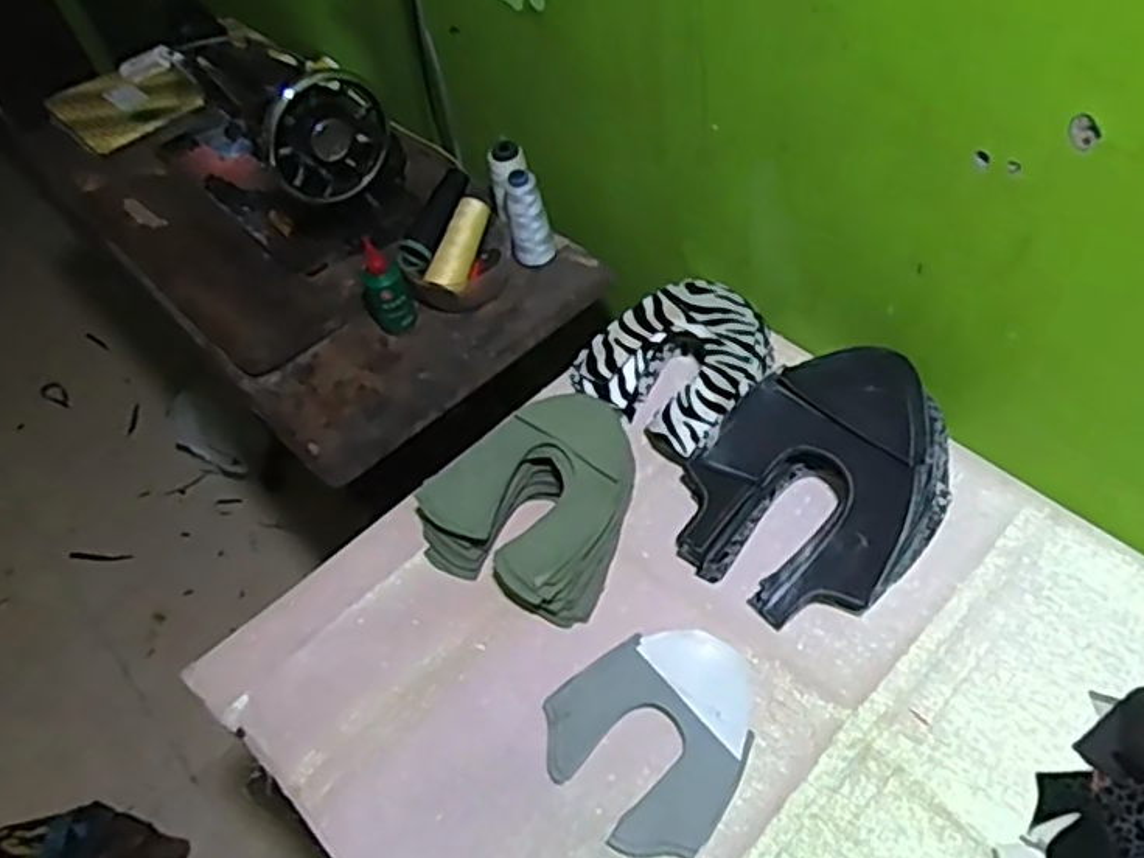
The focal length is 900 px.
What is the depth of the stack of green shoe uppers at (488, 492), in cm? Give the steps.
Opposite edges: (566, 394), (566, 628)
Actual span ~ 20.6 cm
Apparent span = 628 - 394 = 234 px
Distance = focal length * actual span / apparent span = 900 * 20.6 / 234 = 79.2 cm
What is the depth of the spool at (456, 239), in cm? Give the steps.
Opposite edges: (483, 200), (440, 288)
Actual span ~ 10.7 cm
Apparent span = sqrt((483 - 440)**2 + (288 - 200)**2) = 98 px
Distance = focal length * actual span / apparent span = 900 * 10.7 / 98 = 98.3 cm
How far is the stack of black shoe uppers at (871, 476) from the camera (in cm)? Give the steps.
Opposite edges: (858, 346), (858, 615)
Actual span ~ 22.8 cm
Apparent span = 615 - 346 = 269 px
Distance = focal length * actual span / apparent span = 900 * 22.8 / 269 = 76.3 cm
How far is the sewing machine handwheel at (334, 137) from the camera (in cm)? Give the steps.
Opposite edges: (329, 68), (329, 207)
Actual span ~ 14.5 cm
Apparent span = 207 - 68 = 139 px
Distance = focal length * actual span / apparent span = 900 * 14.5 / 139 = 93.9 cm
